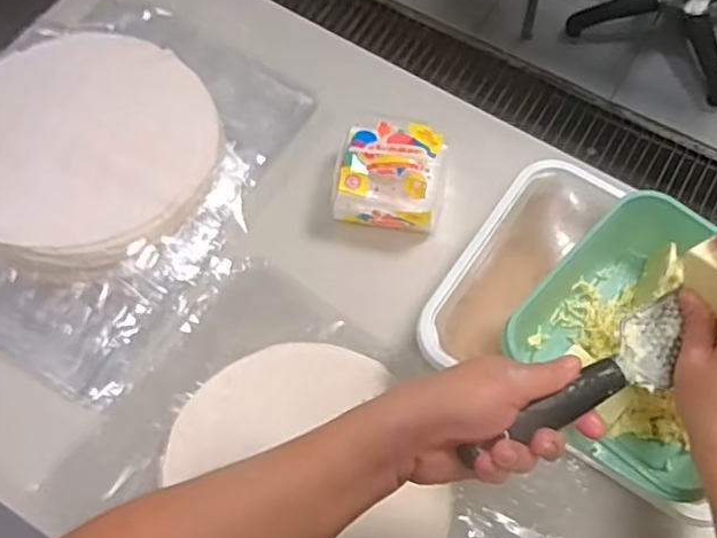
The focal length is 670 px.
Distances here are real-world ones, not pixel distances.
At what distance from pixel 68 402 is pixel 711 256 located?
0.579 m

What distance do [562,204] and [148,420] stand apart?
1.464 feet

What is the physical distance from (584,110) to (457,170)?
1193mm

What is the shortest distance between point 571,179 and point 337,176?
0.762 feet

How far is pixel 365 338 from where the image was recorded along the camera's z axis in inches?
26.50

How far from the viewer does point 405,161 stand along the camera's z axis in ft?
2.222

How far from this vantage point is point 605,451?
455 mm

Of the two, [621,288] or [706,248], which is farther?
[621,288]

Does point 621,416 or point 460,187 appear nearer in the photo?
point 621,416

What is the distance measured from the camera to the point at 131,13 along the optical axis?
0.833 metres

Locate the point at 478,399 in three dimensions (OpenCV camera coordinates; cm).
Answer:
(7.1, 7.5, 36.9)

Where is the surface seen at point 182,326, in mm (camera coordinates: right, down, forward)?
(-169, 61, 691)

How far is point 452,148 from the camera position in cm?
75.2

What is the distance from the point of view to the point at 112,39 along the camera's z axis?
0.758 m

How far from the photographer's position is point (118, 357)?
68.0cm

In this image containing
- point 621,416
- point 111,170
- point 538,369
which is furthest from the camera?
point 111,170

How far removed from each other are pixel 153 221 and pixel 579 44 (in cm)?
157.9

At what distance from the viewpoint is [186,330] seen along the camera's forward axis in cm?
69.1

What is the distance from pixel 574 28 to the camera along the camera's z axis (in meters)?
1.892

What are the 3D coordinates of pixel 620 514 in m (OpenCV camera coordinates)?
(0.242, 0.227, 0.571)

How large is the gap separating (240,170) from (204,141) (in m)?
0.045

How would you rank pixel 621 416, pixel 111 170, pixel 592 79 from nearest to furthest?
1. pixel 621 416
2. pixel 111 170
3. pixel 592 79

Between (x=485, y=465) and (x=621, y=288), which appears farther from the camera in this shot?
(x=621, y=288)
